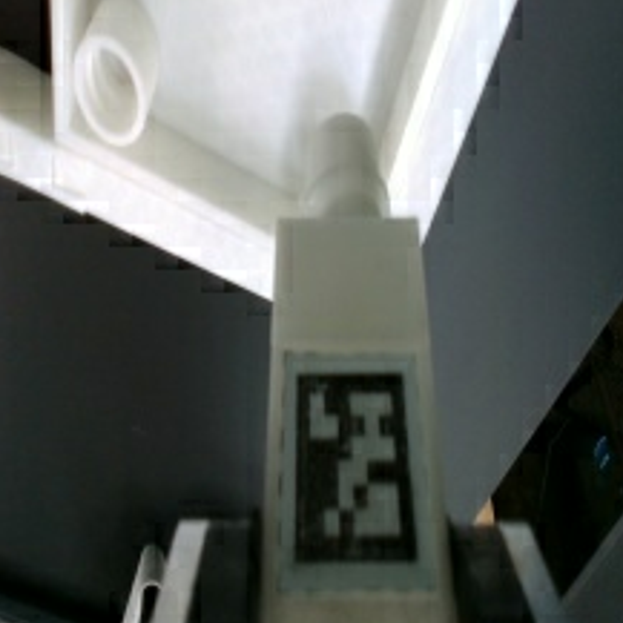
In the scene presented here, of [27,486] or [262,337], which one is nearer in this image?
[262,337]

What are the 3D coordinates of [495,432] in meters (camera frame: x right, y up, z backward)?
(0.140, -0.052, -0.343)

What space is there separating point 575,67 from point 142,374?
0.292 meters

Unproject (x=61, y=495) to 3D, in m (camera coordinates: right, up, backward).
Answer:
(-0.215, -0.089, -0.397)

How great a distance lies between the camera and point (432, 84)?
0.666 ft

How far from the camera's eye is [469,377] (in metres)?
0.320

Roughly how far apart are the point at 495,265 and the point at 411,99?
10.4cm

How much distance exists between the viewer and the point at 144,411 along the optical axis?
349mm

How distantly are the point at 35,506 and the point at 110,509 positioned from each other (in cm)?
6.7

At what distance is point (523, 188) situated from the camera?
0.841 feet

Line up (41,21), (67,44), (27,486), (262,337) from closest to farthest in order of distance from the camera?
(67,44) → (41,21) → (262,337) → (27,486)

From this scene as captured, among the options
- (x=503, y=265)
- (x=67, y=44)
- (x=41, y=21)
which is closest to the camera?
(x=67, y=44)

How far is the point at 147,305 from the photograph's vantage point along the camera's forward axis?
0.303m

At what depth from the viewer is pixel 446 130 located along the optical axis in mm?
212

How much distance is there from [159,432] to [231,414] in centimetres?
5.9

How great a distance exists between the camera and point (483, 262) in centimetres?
27.9

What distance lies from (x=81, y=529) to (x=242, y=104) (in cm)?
30.2

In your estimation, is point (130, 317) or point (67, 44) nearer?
point (67, 44)

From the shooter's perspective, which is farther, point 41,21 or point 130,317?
point 130,317

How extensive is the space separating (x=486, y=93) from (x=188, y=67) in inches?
6.06

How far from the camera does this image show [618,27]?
0.218m

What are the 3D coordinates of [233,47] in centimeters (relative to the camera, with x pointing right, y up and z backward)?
(-3.9, 7.4, -22.8)

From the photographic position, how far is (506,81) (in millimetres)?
232
